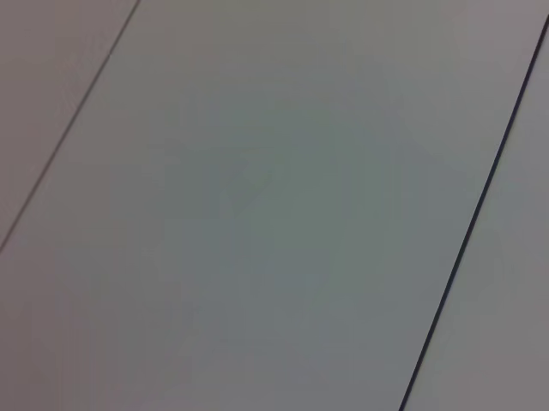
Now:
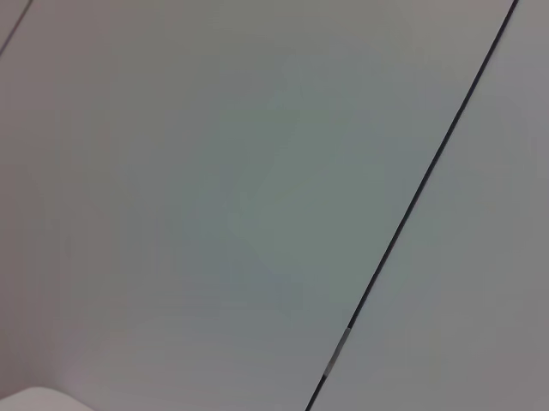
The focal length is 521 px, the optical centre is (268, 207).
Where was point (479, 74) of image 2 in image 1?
[498, 157]
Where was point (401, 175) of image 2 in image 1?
[431, 261]
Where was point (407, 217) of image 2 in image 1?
[442, 302]
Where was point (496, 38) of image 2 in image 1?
[509, 121]
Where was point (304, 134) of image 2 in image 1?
[331, 227]
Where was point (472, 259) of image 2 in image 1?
[514, 343]
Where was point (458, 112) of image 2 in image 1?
[481, 195]
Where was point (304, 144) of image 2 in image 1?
[332, 236]
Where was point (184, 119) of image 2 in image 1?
[216, 220]
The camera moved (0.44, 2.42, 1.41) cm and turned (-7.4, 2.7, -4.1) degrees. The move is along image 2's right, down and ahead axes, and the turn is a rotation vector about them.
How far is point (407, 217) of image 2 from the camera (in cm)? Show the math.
Same point in image 1: (442, 302)
Lens distortion: small
Without the rotation = (442, 302) rotated by (7.4, -2.7, 4.1) degrees = (408, 244)
Disparity in y = 244 - 217 = 27 px
Pixels from centre = 244 - 207 = 37 px
Depth = (focal length * move down - pixels from centre * move ahead) / disparity = (521 * 2.42 - 37 * 1.41) / 27 = (1260.82 - 52.17) / 27 = 1208.65 / 27 = 44.8 cm
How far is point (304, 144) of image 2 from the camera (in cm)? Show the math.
Same point in image 1: (332, 236)
Lens distortion: small
Without the rotation = (332, 236) rotated by (7.4, -2.7, 4.1) degrees = (307, 172)
Disparity in y = 172 - 144 = 28 px
Pixels from centre = 172 - 207 = -35 px
Depth = (focal length * move down - pixels from centre * move ahead) / disparity = (521 * 2.42 - (-35) * 1.41) / 28 = (1260.82 - (-49.35)) / 28 = 1310.17 / 28 = 46.8 cm
